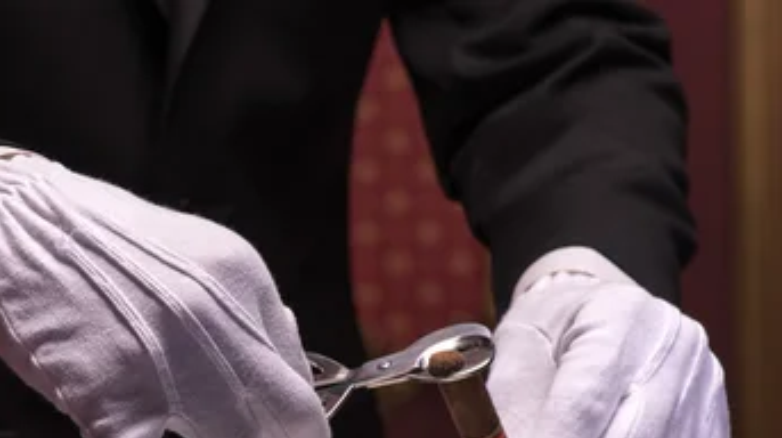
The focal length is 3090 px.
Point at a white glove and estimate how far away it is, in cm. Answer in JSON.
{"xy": [133, 338], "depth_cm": 118.6}
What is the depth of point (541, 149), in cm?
166.5
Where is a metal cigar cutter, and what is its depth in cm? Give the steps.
Pixel: (406, 363)
Edge pixels: (313, 386), (491, 343)
Size in pixels = sqrt((491 - 313)**2 + (386 - 343)**2) = 183 px
True size ~ 7.0 cm
Depth = focal length * true size / size in pixels = 3090 * 7.0 / 183 = 118.2 cm
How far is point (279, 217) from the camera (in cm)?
172.7
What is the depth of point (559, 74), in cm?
168.8
